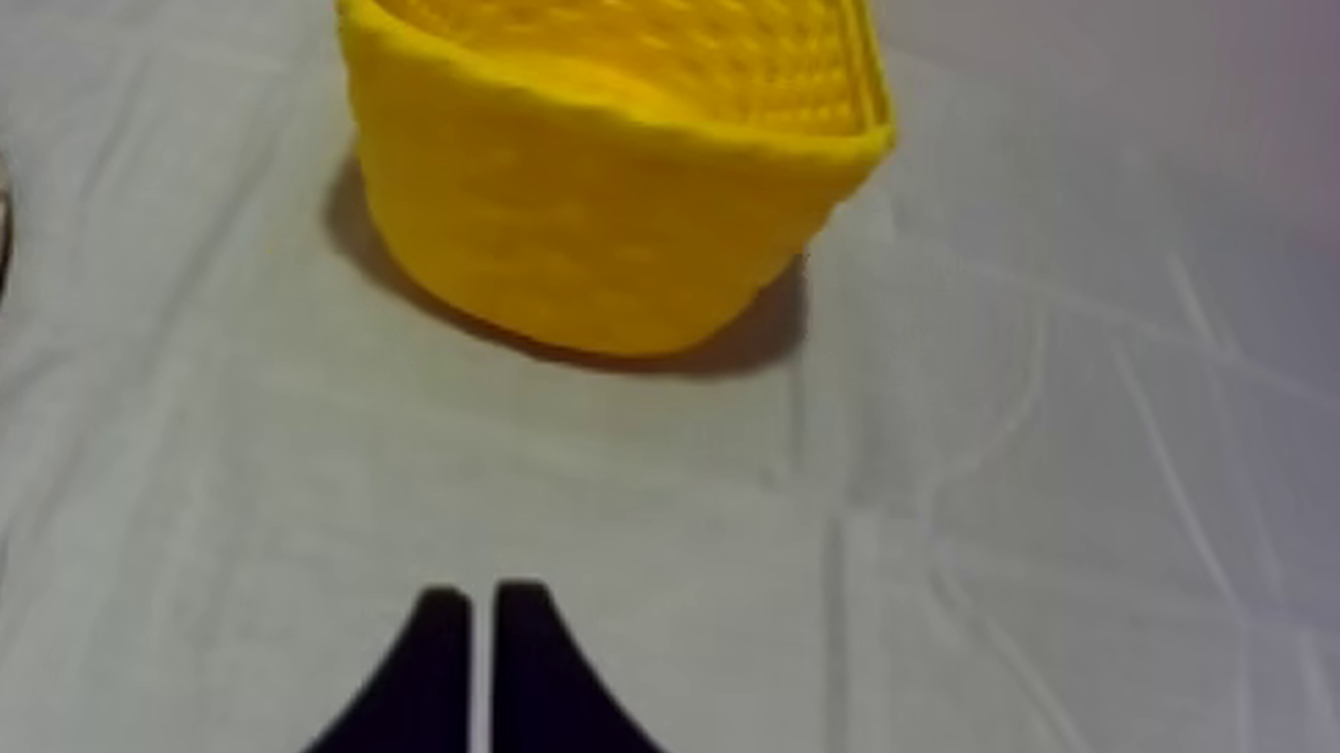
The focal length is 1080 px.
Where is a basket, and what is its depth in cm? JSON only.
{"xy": [624, 111], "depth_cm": 28.1}
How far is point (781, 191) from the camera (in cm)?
30.3
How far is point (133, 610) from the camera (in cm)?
27.7
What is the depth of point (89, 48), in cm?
44.1
